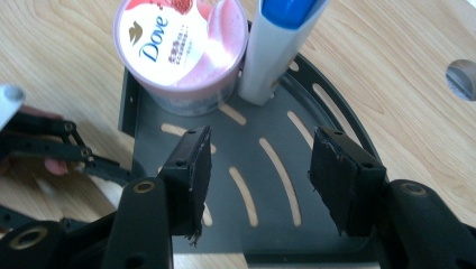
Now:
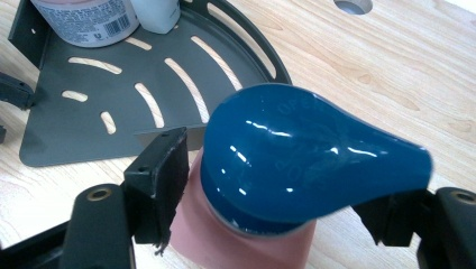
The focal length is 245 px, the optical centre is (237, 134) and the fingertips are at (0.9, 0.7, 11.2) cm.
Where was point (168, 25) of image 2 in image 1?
[267, 95]
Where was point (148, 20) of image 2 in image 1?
[248, 89]
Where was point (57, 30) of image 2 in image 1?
[153, 96]
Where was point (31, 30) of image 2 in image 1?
[130, 99]
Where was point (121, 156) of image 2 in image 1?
[219, 253]
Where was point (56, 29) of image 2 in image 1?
[152, 95]
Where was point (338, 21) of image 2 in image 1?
[445, 108]
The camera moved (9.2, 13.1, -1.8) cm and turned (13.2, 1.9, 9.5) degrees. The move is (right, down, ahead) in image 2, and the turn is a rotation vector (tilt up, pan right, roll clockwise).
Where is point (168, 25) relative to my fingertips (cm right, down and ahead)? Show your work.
In image 1: (267, 95)
Lens distortion: small
With the camera's turn undone = (267, 95) rotated by (-13.2, -1.9, -9.5) degrees = (256, 148)
Disparity in y = 148 - 25 = 123 px
Pixels from centre = 148 - 134 = 14 px
Depth = (focal length · move down - pixels from centre · move ahead) / disparity = (245 · 13.1 - 14 · (-1.8)) / 123 = (3209.5 - (-25.2)) / 123 = 3234.7 / 123 = 26.3 cm
Right of the camera = (x - centre x) · depth / focal length = (168 - 237) · 26.3 / 245 = -7.4 cm
Down from the camera = (y - centre y) · depth / focal length = (25 - 134) · 26.3 / 245 = -11.7 cm
Offset = (right, down, depth) - fingertips = (-7.4, -11.7, 26.3) - (0.9, 0.7, 11.2) = (-8.3, -12.4, 15.1) cm
Between the fingers? no
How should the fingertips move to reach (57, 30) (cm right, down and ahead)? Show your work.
In image 1: (153, 96)
Lens distortion: small
With the camera's turn undone = (153, 96) rotated by (-13.2, -1.9, -9.5) degrees = (144, 168)
Disparity in y = 168 - 30 = 138 px
Pixels from centre = 168 - 134 = 34 px
Depth = (focal length · move down - pixels from centre · move ahead) / disparity = (245 · 13.1 - 34 · (-1.8)) / 138 = (3209.5 - (-61.2)) / 138 = 3270.7 / 138 = 23.7 cm
Right of the camera ≈ -17.6 cm
Down from the camera ≈ -10.1 cm
Offset = (right, down, depth) - fingertips = (-17.6, -10.1, 23.7) - (0.9, 0.7, 11.2) = (-18.5, -10.8, 12.5) cm
Between the fingers? no
